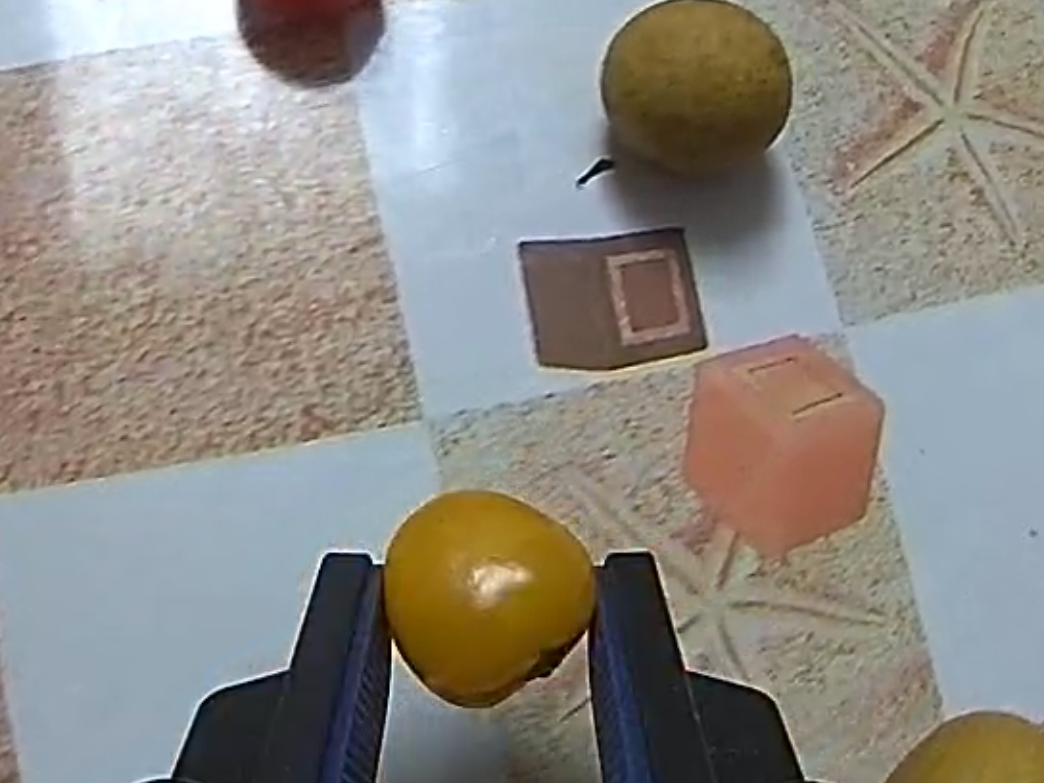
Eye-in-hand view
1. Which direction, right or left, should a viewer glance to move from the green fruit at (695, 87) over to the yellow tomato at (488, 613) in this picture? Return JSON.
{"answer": "left"}
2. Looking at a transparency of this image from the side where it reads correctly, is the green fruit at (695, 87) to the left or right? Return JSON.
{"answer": "right"}
